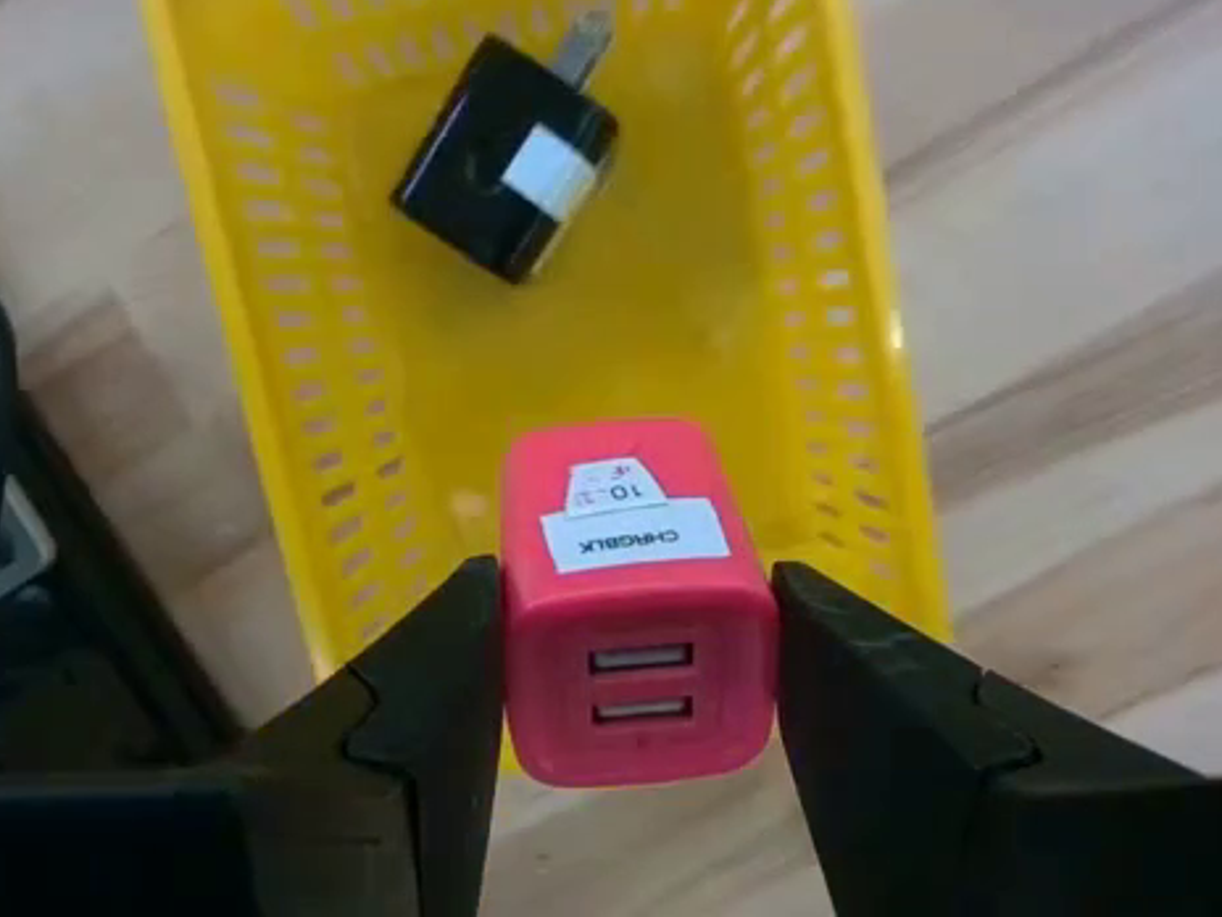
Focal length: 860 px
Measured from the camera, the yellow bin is 19.2 centimetres away.
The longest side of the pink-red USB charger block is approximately 5.0 centimetres.
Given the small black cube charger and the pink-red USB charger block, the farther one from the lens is the small black cube charger.
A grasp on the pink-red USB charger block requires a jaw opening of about 2.9 centimetres.
